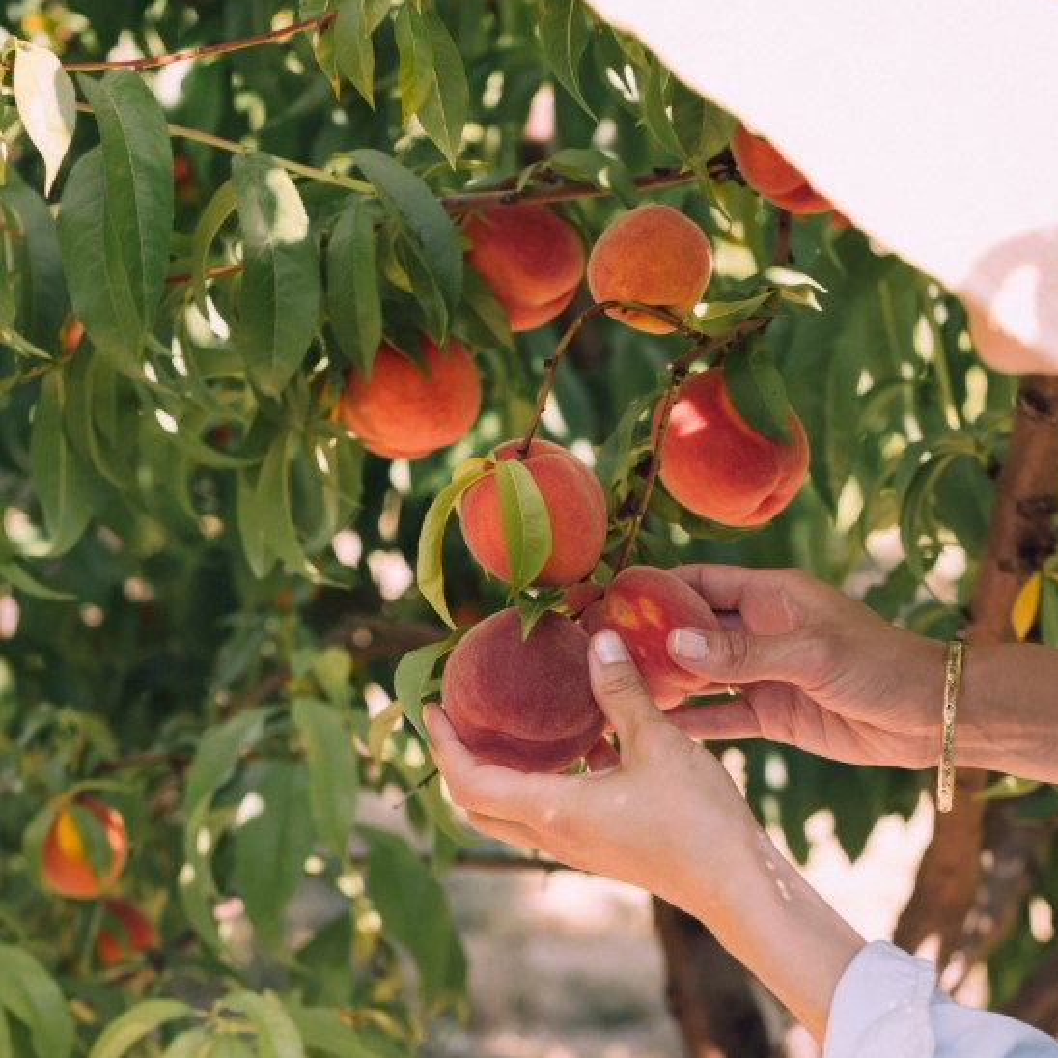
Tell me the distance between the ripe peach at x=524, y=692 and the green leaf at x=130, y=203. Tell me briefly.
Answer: The distance from the ripe peach at x=524, y=692 to the green leaf at x=130, y=203 is 244 mm.
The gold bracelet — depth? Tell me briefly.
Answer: From the viewpoint of this photo, the gold bracelet is 1230 mm away.
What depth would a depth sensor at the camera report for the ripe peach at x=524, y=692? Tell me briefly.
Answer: The distance from the camera to the ripe peach at x=524, y=692 is 1106 mm.
